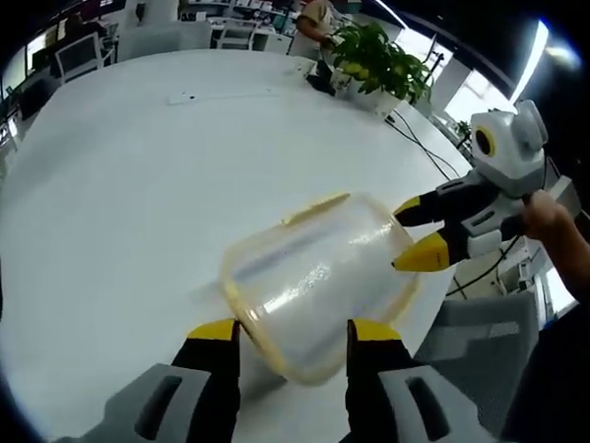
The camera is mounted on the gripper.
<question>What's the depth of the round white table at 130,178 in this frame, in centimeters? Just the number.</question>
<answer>19.7</answer>
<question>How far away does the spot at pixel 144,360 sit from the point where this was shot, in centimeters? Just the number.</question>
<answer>11.0</answer>
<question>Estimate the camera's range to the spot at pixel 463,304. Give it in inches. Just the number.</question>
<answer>9.0</answer>
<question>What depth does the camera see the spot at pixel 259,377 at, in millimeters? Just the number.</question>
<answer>140</answer>
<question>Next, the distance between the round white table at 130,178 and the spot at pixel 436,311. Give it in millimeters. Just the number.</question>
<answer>471</answer>
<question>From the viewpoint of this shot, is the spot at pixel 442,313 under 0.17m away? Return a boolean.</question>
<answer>False</answer>
